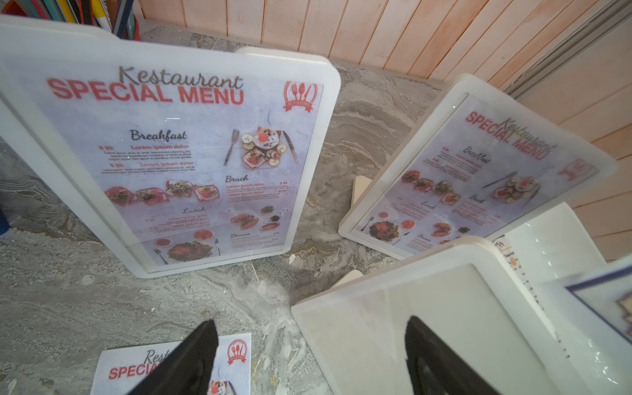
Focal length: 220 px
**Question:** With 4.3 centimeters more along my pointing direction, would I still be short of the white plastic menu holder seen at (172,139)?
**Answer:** yes

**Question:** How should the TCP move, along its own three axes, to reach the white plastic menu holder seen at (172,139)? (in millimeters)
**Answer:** 80 millimeters to the left, then 61 millimeters up, then 67 millimeters forward

